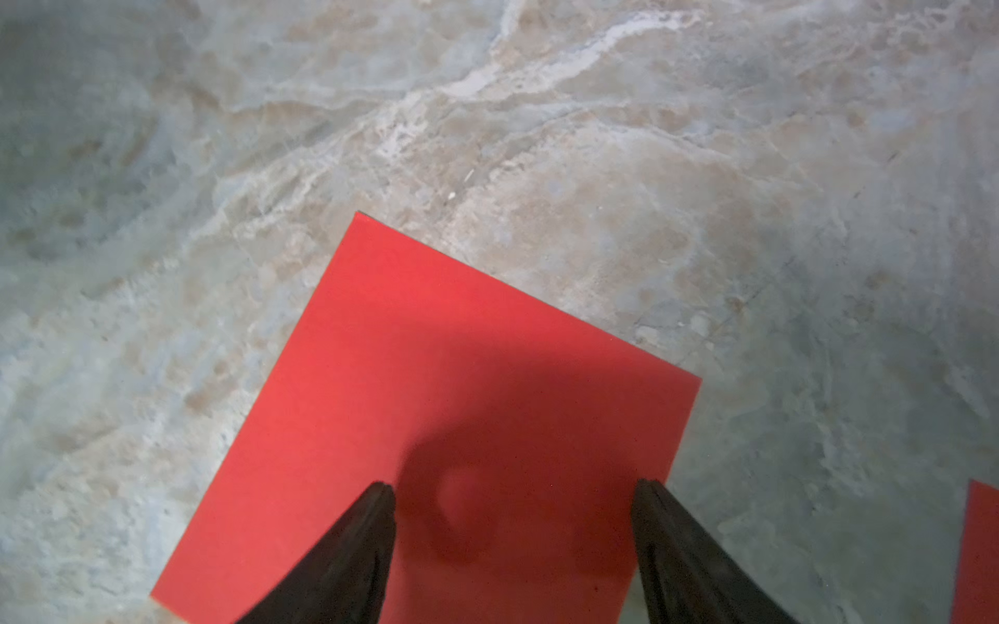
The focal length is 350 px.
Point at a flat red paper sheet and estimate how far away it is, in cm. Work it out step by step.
Pixel: (433, 352)
Edge pixels: (253, 407), (627, 589)
Size in pixels = √((627 − 253)² + (589 − 407)²) = 416 px
Actual size ≈ 12.1 cm
Depth = focal length × actual size ÷ size in pixels = 350 × 12.1 ÷ 416 = 10.2 cm
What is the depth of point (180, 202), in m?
0.124
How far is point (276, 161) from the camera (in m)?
0.124
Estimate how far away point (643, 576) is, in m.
0.093
